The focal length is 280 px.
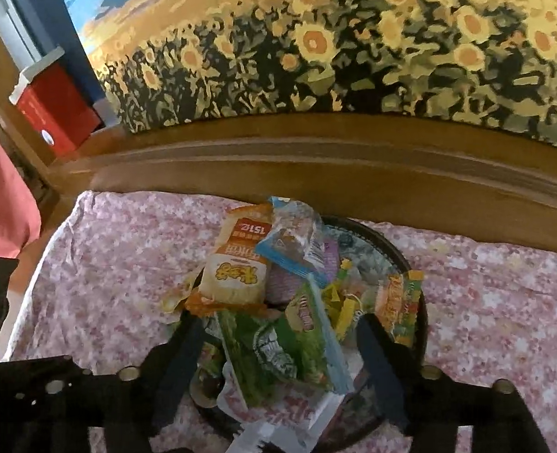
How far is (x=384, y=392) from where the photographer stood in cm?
7.3

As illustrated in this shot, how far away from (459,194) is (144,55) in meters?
0.29

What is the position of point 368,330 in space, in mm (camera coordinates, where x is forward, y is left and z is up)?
(93, -34, -38)

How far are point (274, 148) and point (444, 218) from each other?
0.427ft

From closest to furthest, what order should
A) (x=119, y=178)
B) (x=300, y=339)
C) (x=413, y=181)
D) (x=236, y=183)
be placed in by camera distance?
(x=300, y=339) < (x=413, y=181) < (x=236, y=183) < (x=119, y=178)

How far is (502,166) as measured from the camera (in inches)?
4.87

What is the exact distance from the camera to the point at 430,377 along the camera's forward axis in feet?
0.22

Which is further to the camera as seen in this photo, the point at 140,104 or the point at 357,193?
the point at 140,104

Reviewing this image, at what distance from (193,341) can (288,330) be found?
46mm

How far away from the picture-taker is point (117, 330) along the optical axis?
22.4 cm

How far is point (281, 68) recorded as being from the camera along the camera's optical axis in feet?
0.59

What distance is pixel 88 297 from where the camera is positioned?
0.27 m

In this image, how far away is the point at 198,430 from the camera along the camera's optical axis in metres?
0.15

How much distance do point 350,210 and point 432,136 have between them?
0.08m

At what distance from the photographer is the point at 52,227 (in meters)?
0.49

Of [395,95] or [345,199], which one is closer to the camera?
[395,95]

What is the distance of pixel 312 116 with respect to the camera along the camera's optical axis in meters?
0.20

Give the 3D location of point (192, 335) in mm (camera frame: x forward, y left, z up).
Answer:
(92, 32, -40)

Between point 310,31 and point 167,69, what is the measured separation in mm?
144

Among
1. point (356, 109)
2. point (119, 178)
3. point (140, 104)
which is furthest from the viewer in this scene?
point (119, 178)

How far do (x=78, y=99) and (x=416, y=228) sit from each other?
2.041ft

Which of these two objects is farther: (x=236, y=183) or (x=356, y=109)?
(x=236, y=183)

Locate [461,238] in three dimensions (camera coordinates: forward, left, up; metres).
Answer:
(0.161, -0.127, -0.006)
